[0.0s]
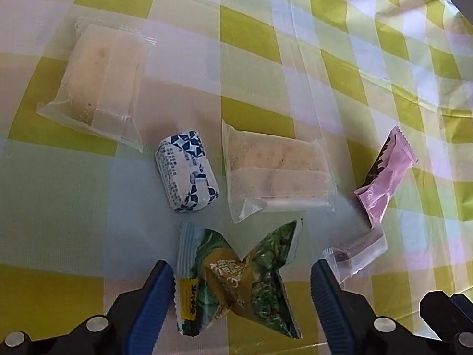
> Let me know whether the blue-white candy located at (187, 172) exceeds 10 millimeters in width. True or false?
true
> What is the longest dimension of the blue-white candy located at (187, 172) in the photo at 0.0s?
about 37 millimeters
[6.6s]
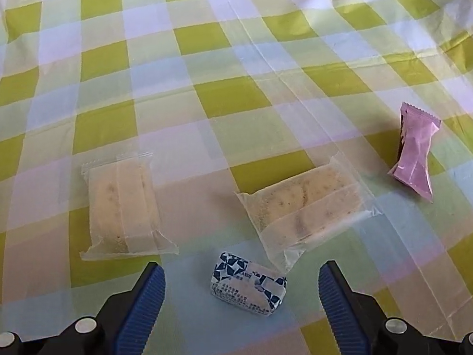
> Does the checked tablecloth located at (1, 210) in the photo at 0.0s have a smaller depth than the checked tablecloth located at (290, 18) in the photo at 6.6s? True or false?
true
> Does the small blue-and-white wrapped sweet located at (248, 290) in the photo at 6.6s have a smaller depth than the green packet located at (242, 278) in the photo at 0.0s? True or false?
false
